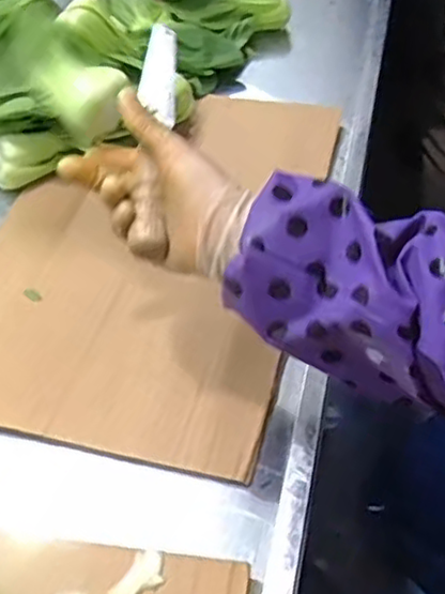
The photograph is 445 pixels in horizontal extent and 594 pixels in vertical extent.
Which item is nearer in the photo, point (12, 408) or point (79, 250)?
point (12, 408)

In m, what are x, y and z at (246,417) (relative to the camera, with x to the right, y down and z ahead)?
(0.021, 0.088, 0.559)

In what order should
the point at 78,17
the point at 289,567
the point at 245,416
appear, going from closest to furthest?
the point at 289,567, the point at 245,416, the point at 78,17

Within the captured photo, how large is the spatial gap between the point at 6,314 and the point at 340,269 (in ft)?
1.097

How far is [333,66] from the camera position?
84.6 cm

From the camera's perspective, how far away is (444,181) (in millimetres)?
1262

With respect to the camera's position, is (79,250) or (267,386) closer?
(267,386)

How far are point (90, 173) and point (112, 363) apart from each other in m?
0.178

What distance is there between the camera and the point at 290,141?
799mm

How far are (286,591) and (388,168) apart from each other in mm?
876

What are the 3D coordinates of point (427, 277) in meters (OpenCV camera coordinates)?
(0.112, -0.010, 0.379)

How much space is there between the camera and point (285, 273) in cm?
40.4

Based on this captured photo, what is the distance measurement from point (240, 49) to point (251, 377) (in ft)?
1.337

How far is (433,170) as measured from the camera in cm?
123.2

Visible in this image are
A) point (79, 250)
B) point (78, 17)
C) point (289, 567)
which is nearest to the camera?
point (289, 567)

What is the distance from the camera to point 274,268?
0.404 meters

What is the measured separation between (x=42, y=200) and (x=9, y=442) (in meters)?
0.221

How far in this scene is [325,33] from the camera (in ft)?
2.755

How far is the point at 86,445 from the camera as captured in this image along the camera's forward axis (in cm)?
56.7

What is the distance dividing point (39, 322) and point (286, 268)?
0.950ft

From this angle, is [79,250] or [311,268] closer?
[311,268]

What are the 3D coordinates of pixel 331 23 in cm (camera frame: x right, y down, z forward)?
(13.4, -34.3, 84.1)

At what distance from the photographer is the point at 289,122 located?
780 millimetres
